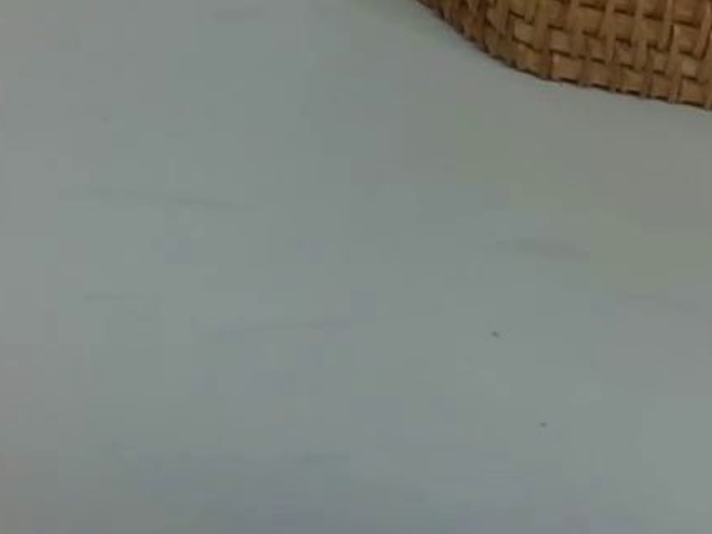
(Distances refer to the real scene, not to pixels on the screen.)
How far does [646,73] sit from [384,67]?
0.06 meters

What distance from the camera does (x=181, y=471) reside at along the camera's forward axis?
23.5 cm

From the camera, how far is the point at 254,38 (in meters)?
0.32

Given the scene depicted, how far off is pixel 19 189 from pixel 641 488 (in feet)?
0.40

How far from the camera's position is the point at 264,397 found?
0.817ft

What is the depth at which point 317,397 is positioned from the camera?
9.89 inches

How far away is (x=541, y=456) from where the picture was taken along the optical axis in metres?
0.25

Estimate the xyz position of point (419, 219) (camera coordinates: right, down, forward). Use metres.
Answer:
(0.012, -0.009, 0.287)

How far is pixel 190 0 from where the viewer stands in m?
0.32

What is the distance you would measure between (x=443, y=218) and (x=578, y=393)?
4.7cm

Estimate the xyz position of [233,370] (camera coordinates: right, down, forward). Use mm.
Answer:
(-20, 17, 252)

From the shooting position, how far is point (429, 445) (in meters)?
0.25

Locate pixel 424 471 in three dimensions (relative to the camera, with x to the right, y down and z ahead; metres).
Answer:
(0.011, 0.034, 0.244)

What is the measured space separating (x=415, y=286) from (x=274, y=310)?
1.08 inches

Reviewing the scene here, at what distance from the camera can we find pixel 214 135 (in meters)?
0.29

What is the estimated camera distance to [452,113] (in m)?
0.31
